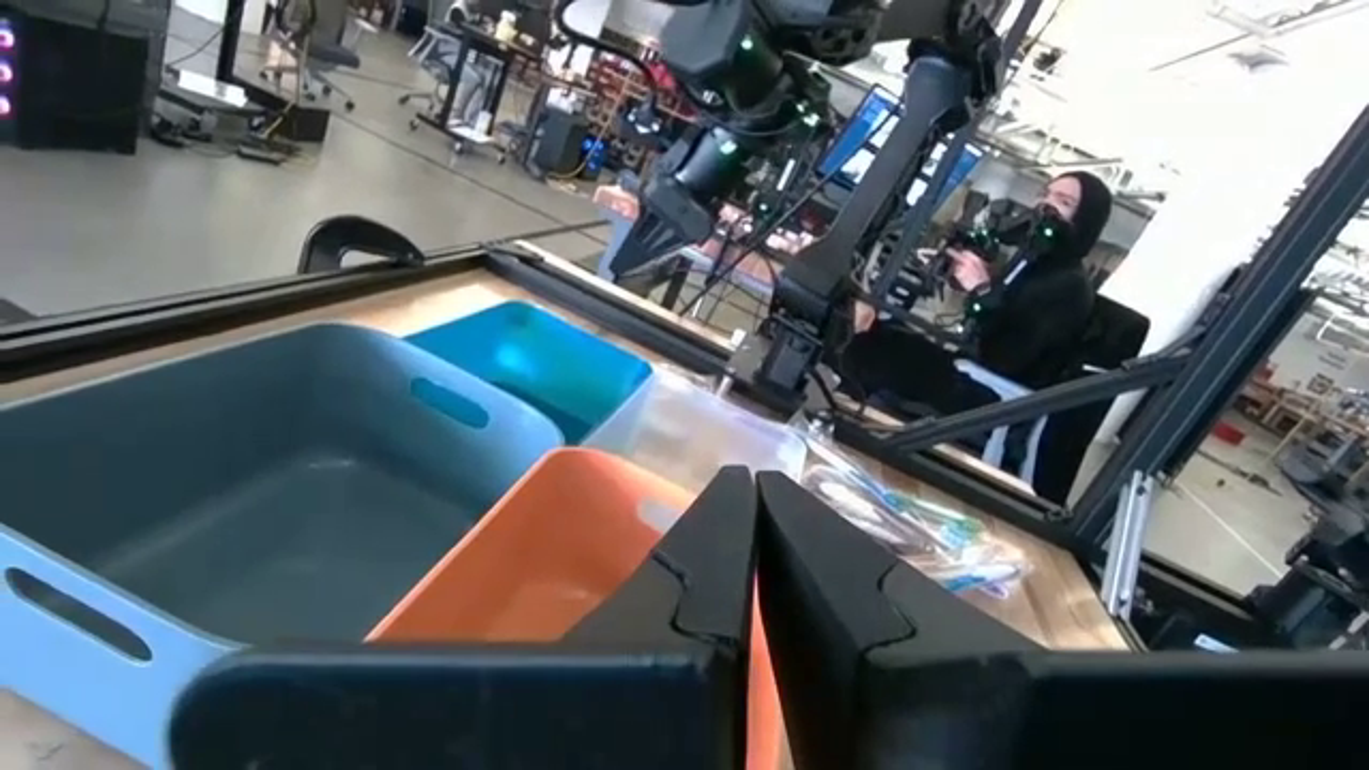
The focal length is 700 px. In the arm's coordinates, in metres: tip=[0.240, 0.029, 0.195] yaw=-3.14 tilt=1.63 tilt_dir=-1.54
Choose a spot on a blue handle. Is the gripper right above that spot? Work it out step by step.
Blue handle: pixel (112, 691)
Going straight down, the gripper lands: below the picture
Gap right in the picture ≈ -0.128 m
Gap up in the picture ≈ 0.069 m
Picture right, in the arm's axes = (cos(yaw), sin(yaw)) = (cos(-3.14), sin(-3.14)) = (-1.000, -0.002)
Picture up, in the arm's axes = (-sin(yaw), cos(yaw)) = (0.002, -1.000)
Move = gap right × picture right + gap up × picture up = -0.128 × (-1.000, -0.002) + 0.069 × (0.002, -1.000) = (0.128, -0.069) m
Goal = tip + move = (0.240, 0.029) + (0.128, -0.069) = (0.368, -0.040) m
Length of the move = √(0.128² + (-0.069)²) = 0.145 m
Lined up (within 0.02 m)? 0.145 ≥ 0.02, so no
